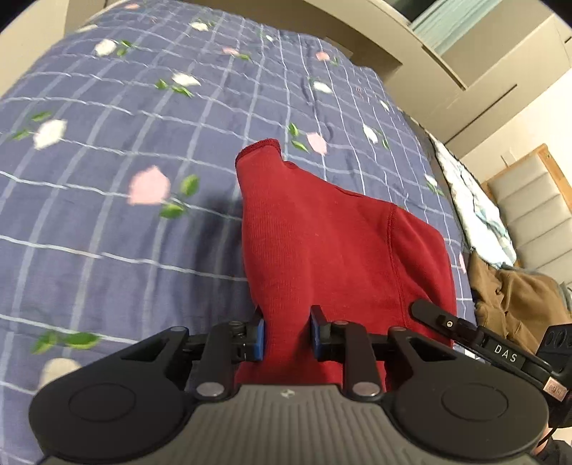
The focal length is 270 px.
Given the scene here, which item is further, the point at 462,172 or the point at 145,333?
the point at 462,172

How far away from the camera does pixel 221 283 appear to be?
24.4cm

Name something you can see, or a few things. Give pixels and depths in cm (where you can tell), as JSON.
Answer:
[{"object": "brown garment", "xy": [515, 300]}, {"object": "small dark red knitted garment", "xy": [322, 233]}, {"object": "pale patterned cloth", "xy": [472, 204], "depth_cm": 85.7}]

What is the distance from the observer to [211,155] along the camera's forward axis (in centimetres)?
30.2

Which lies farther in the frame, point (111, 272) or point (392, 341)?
point (111, 272)

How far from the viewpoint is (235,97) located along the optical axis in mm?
386

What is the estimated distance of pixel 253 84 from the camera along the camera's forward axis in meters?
0.434

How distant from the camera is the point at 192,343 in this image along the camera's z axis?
3.50 inches

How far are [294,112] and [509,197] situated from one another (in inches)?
58.33

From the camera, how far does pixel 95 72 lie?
0.257m

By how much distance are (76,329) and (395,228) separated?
30.0cm

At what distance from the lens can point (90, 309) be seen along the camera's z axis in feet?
0.550

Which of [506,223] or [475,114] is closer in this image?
[506,223]

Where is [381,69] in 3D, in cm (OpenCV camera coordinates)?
(57.7, -109.8, 128.3)

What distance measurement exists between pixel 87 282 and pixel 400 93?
1728mm

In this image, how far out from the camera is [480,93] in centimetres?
118.4

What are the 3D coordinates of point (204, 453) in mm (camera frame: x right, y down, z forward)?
(-16, 40, 38)

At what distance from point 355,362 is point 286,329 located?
0.204 feet
